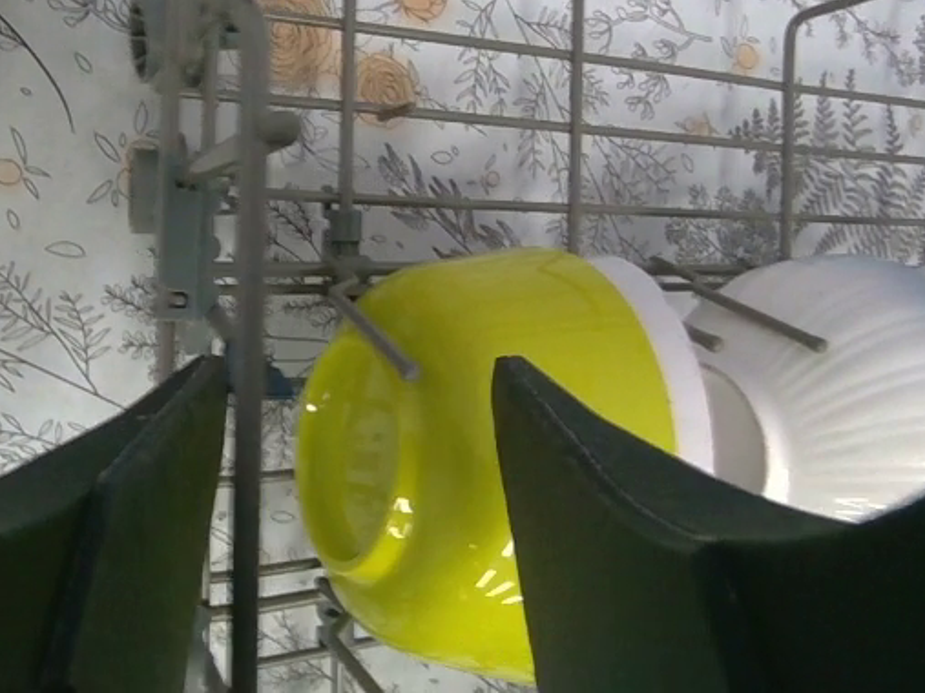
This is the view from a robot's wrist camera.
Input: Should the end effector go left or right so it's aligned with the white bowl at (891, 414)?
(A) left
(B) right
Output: B
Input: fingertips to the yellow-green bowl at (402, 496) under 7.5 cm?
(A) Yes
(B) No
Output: A
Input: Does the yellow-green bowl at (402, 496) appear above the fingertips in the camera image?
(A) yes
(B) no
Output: B
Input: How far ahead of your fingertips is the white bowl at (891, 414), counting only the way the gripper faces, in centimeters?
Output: 1.8 cm
